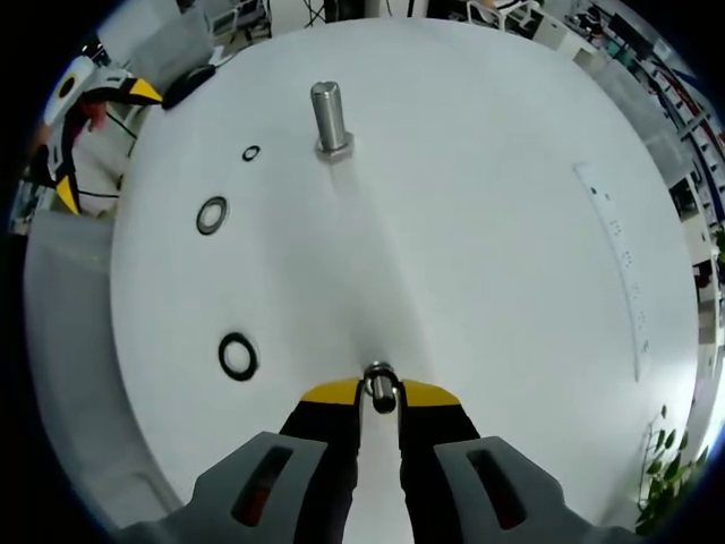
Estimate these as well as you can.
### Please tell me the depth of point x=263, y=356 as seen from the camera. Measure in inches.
5.8 inches.

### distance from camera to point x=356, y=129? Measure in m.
0.184 metres.

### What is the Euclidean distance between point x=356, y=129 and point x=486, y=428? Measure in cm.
26.5 centimetres.

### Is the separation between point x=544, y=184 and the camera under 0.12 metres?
No.

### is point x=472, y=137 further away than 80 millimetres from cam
Yes.

